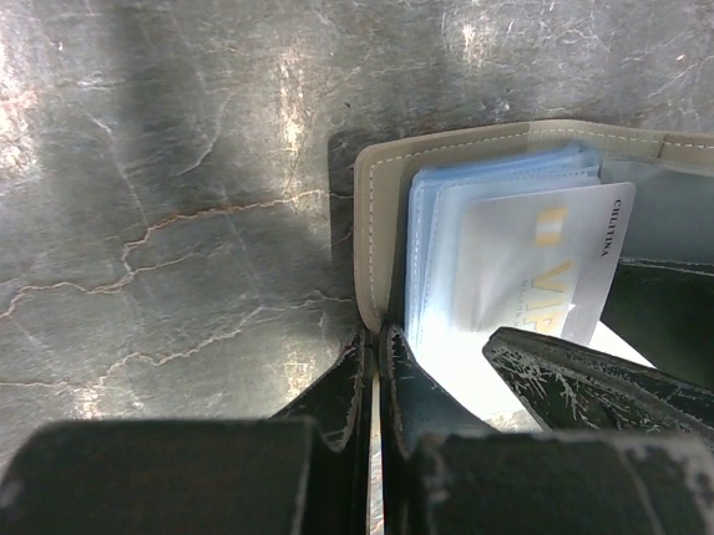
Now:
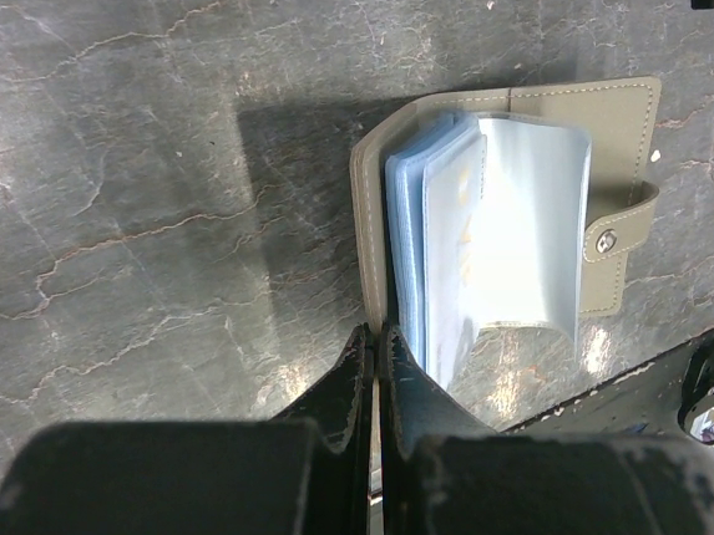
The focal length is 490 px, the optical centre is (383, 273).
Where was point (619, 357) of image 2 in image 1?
hidden
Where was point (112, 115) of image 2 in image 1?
[243, 55]
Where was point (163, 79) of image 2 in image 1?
[308, 17]
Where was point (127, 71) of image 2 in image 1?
[269, 1]
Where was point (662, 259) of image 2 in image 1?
out of view
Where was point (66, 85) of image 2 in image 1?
[197, 9]
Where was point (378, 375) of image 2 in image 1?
on the gripper
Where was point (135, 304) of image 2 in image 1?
[227, 288]
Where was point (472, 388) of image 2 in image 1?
hidden
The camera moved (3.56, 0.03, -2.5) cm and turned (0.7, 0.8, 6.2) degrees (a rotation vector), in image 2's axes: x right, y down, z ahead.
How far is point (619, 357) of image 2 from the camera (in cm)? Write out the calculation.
Match in image 1: hidden, so can't triangulate
Depth ≈ 32.1 cm
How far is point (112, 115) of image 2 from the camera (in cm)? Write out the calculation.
Match in image 1: (243, 55)
Lens distortion: small
Without the rotation = (243, 55) rotated by (-0.7, -0.8, -6.2) degrees = (214, 78)
Shift in x = 214 − 112 = 102 px
Pixels from centre = 214 − 383 = -169 px
Depth = (focal length × move right − pixels from centre × move ahead) / shift = (490 × 3.56 − (-169) × (-2.5)) / 102 = (1744.4 − 422.5) / 102 = 1321.9 / 102 = 13.0 cm
